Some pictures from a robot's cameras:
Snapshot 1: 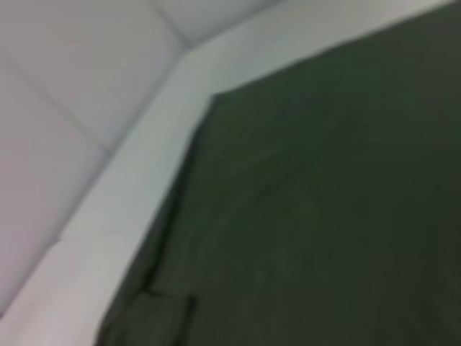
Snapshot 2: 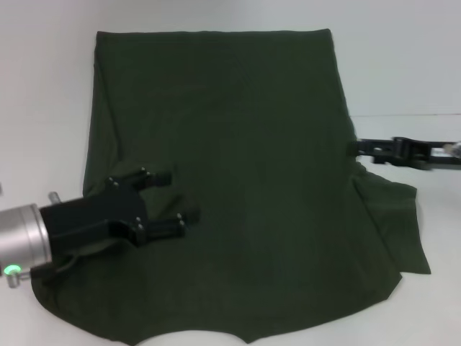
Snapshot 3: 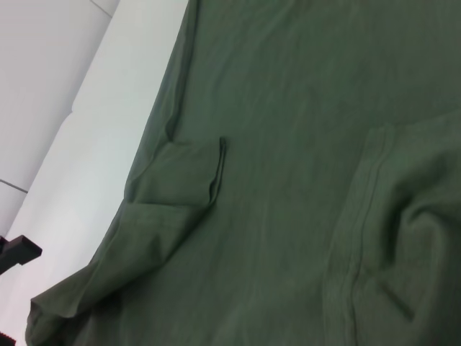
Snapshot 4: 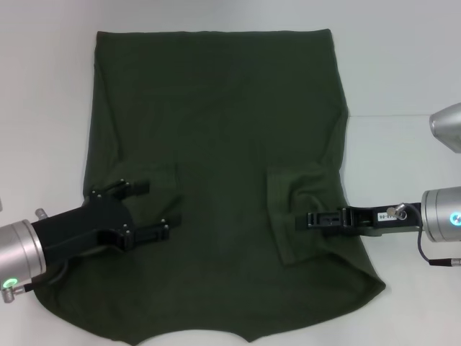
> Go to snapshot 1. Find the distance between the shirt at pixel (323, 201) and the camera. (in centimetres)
~43.6 cm
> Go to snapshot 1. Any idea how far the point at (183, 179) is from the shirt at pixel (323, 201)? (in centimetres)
~28.5 cm
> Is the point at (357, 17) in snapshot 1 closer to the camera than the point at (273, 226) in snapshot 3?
no
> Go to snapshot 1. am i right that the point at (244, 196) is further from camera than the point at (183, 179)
no
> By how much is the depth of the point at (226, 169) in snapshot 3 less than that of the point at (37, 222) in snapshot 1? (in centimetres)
47.8 cm
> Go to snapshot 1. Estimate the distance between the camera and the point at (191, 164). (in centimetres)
~68.3 cm
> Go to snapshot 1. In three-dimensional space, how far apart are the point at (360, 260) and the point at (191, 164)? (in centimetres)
~37.4 cm
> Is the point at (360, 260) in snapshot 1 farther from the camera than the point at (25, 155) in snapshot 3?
no
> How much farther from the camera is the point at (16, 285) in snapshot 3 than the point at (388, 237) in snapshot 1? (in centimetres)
25.6 cm
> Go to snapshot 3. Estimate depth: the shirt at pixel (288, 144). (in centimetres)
~35.0 cm
